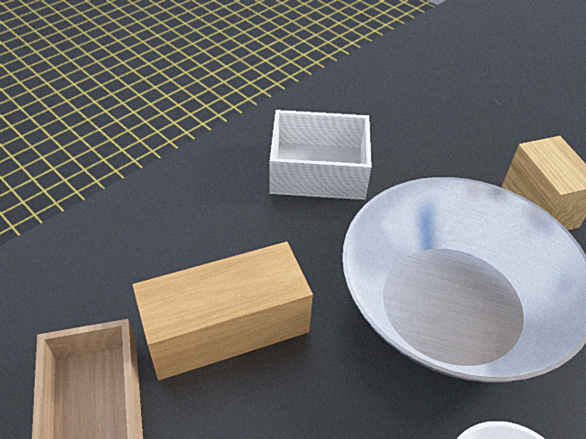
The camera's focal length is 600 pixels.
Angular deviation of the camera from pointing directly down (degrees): 42
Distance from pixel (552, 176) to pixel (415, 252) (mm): 134
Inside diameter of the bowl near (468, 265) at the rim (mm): 181
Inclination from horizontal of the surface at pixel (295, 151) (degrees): 0
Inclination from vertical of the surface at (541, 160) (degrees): 90
